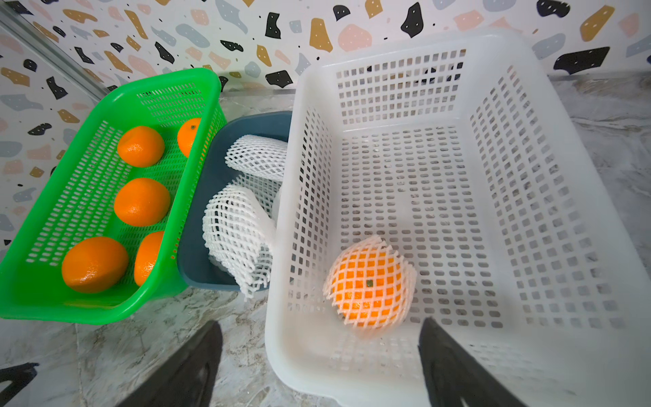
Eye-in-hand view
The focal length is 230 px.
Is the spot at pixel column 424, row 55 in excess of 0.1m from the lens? Yes
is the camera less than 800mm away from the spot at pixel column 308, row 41 Yes
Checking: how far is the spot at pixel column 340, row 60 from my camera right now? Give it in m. 0.308m
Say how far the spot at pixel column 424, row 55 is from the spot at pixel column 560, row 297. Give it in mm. 275mm
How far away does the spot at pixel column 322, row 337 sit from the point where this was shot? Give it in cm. 22.1cm
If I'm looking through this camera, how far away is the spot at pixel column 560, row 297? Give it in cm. 19.1cm
